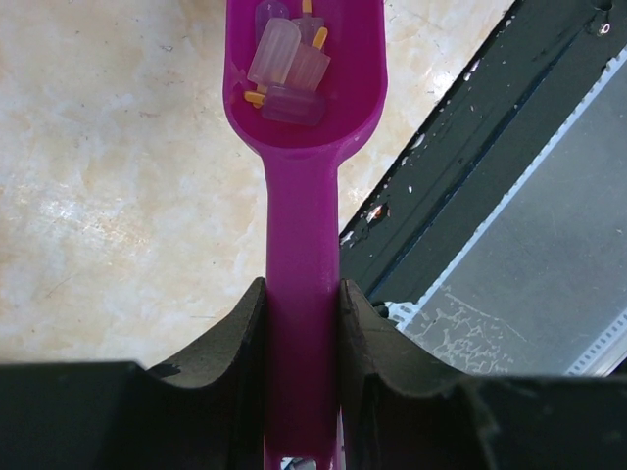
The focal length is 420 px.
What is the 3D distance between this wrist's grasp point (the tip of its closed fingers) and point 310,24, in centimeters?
9.6

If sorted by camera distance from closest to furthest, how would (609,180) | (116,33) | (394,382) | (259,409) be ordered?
(394,382) < (259,409) < (116,33) < (609,180)

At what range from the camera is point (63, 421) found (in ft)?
0.102

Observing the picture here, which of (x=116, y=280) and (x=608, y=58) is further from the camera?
(x=608, y=58)

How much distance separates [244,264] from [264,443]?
0.705 ft

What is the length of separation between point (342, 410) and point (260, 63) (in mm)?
118

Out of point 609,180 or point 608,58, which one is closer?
point 608,58

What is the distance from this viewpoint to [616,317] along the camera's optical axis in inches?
23.26

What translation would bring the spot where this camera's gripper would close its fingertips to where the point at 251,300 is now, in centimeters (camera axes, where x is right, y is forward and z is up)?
(-1.5, -2.8, 0.1)

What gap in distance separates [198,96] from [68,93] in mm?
70

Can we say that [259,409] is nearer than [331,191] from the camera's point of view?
Yes

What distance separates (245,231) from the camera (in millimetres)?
308

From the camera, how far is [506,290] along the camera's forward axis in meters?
0.459

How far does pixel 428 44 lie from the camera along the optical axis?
29.5cm

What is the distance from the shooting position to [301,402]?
0.117 meters

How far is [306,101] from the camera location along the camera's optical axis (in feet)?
0.479

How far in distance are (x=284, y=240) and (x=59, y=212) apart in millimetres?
191

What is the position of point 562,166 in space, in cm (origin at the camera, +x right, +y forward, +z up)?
(23.5, 40.1, 6.4)

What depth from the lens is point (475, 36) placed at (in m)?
0.306

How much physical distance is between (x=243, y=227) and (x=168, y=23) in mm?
138

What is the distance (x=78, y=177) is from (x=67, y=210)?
0.022 meters

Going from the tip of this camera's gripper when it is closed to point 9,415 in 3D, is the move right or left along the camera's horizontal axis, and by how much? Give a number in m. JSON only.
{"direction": "left", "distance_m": 0.020}

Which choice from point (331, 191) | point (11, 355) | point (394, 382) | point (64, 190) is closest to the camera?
point (394, 382)

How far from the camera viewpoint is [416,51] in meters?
0.294

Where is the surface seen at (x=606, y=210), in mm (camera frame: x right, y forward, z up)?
(318, 461, 27)

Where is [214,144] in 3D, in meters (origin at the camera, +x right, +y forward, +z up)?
(-0.064, 0.270, 0.058)

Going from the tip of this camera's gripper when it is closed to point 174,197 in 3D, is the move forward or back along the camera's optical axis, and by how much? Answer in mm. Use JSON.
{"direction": "forward", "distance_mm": 127}
